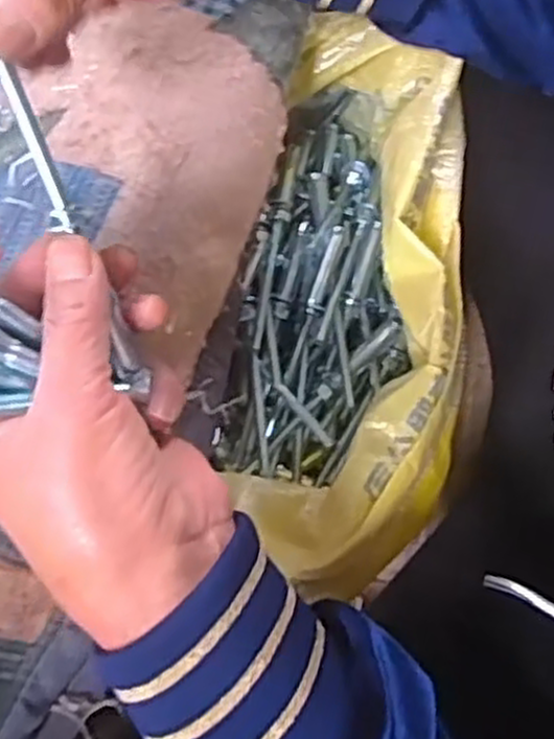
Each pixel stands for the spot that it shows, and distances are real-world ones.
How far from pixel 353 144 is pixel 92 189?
25.3cm

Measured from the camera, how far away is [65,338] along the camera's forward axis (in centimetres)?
24.8

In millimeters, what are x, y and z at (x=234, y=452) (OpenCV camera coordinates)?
(-24, 43, 465)

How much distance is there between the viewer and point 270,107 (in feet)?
1.27

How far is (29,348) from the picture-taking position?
10.28 inches

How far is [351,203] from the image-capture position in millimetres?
498

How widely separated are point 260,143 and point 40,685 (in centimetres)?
25.4

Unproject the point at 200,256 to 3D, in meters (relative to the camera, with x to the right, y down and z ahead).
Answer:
(-0.036, -0.054, 0.365)

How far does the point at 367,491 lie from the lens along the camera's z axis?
348 mm

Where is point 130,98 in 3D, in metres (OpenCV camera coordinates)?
(-0.068, -0.126, 0.351)

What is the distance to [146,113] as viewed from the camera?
1.149 feet

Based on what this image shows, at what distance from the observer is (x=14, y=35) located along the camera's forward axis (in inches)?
9.41

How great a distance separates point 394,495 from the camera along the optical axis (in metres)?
0.35

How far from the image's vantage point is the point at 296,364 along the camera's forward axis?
0.46m

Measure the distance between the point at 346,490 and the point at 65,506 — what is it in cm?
14.3
